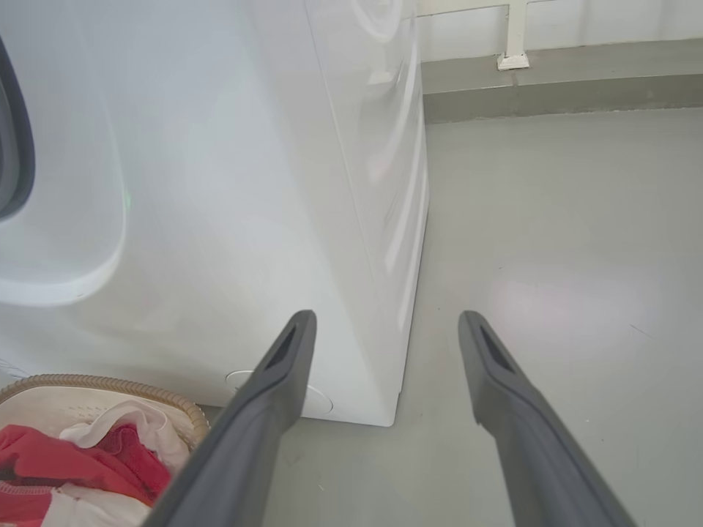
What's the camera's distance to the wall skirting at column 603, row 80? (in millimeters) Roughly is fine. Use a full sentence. The scene depth at the wall skirting at column 603, row 80 is 806 mm.
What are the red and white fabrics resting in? They are in a light-coloured basket with a tan braided-looking rim.
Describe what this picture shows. Two grey gripper fingers are held over a smooth grey floor beside a large white appliance, with a basket of red and white fabrics at the lower left.
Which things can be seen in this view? A white appliance, a basket, red and white fabrics, two grey gripper fingers, a grey floor and part of a white wall can be seen.
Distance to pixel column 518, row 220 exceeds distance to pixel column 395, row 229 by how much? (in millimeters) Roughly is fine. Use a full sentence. The additional distance from the camera to pixel column 518, row 220, beyond pixel column 395, row 229, is 257 mm.
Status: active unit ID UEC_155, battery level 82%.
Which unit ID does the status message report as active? The active unit ID is UEC_155.
